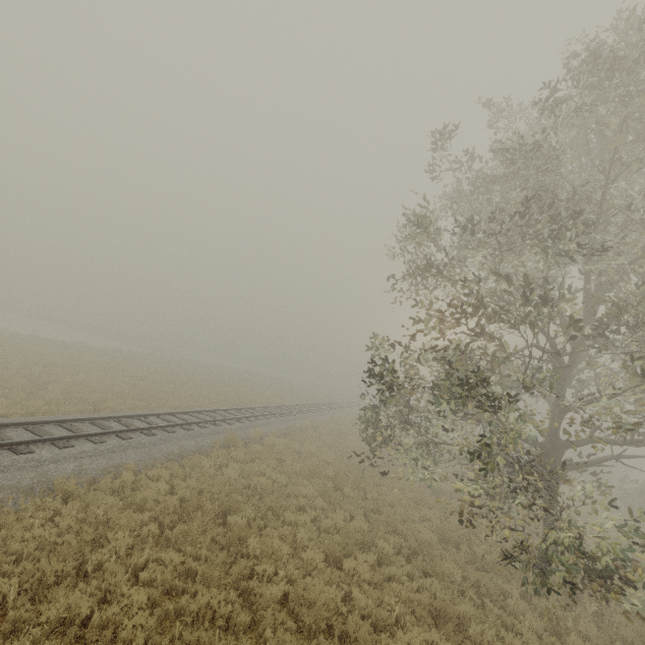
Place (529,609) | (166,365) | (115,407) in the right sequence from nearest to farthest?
(529,609)
(115,407)
(166,365)

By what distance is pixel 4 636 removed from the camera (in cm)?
484

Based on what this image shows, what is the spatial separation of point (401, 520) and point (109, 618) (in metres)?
9.86

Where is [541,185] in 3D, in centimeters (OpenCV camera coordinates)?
(563, -351, 839)

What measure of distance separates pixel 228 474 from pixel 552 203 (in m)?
12.8

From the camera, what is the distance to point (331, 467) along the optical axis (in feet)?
53.1

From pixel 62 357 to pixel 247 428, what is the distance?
1793 centimetres

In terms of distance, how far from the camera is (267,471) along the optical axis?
43.1ft

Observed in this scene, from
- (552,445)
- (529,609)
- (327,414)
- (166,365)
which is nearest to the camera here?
(529,609)

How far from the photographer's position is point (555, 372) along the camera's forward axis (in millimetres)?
11073

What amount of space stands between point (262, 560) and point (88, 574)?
3.54m

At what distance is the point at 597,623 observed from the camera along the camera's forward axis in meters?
9.13

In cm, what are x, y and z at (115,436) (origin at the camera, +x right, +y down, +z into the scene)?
(-758, 420, 1188)

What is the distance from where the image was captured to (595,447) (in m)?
6.27

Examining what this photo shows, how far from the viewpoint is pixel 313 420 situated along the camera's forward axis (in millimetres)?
24957

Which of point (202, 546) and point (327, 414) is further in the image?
point (327, 414)

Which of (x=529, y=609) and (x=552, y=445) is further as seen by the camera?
(x=552, y=445)

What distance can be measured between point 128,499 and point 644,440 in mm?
14732

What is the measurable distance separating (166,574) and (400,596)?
18.0 ft

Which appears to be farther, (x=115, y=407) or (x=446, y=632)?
(x=115, y=407)

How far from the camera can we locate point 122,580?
6.13m

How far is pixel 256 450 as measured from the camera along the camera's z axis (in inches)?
628
